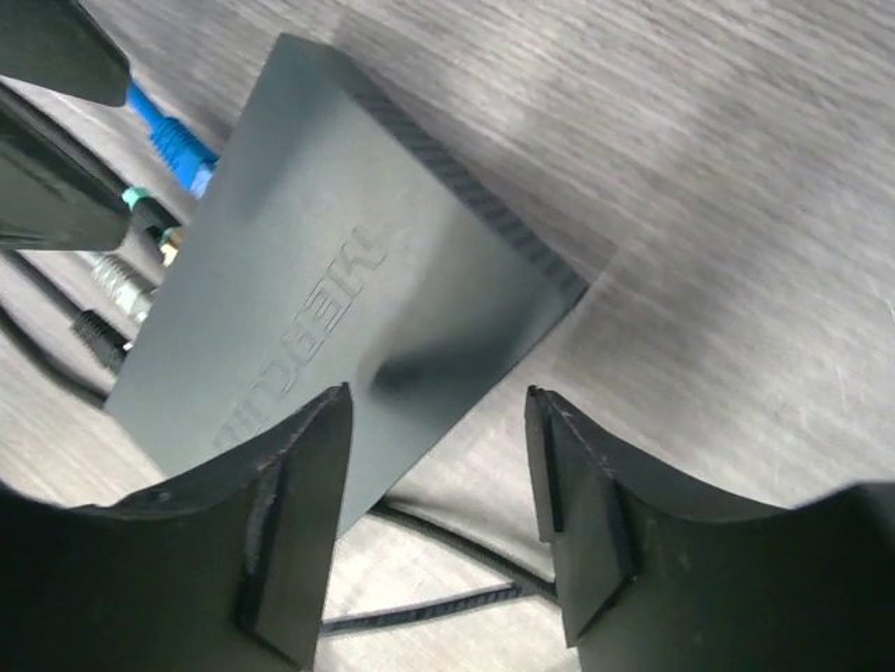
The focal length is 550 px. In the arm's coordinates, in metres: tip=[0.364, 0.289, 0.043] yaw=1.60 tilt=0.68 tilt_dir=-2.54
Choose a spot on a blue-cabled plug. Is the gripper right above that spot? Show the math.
Blue-cabled plug: pixel (182, 150)
Going straight down, the gripper lands at: (439, 401)
Error right in the picture ~ -0.090 m
Error up in the picture ~ 0.065 m
Picture right, in the arm's axes = (cos(yaw), sin(yaw)) = (cos(1.60), sin(1.60)) = (-0.029, 1.000)
Picture up, in the arm's axes = (-sin(yaw), cos(yaw)) = (-1.000, -0.029)
Move = error right * picture right + error up * picture up = -0.090 * (-0.029, 1.000) + 0.065 * (-1.000, -0.029) = (-0.062, -0.092) m
New position = tip + move = (0.364, 0.289) + (-0.062, -0.092) = (0.302, 0.197) m
Distance to move = sqrt((-0.062)**2 + (-0.092)**2) = 0.111 m
Lined up (within 0.02 m)? 0.111 >= 0.02, so no
